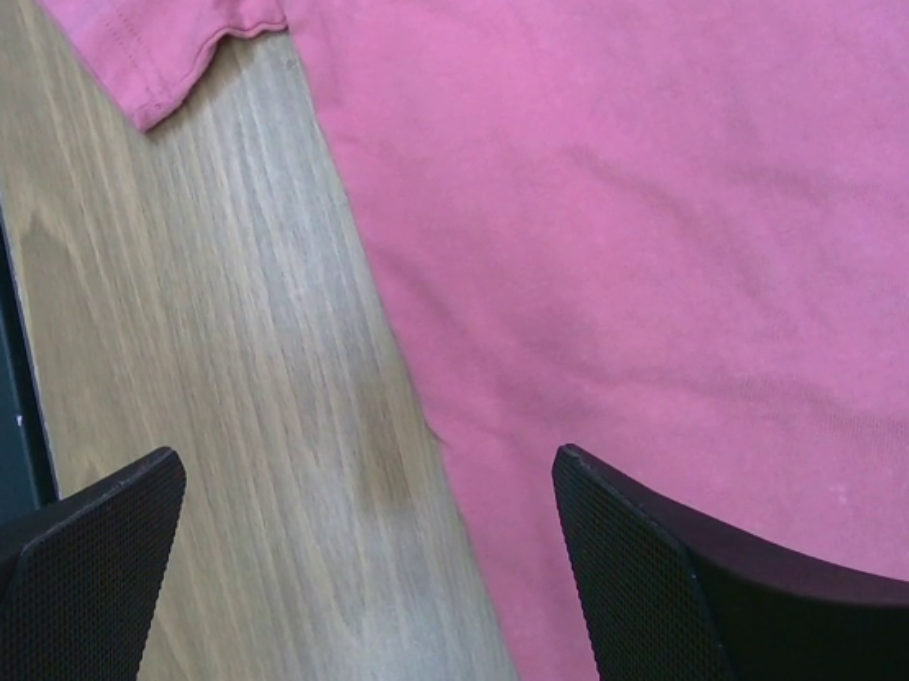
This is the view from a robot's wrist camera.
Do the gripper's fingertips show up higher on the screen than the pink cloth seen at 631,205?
no
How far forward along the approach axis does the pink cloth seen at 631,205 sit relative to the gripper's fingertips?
105 millimetres
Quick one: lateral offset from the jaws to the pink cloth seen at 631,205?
90 millimetres right
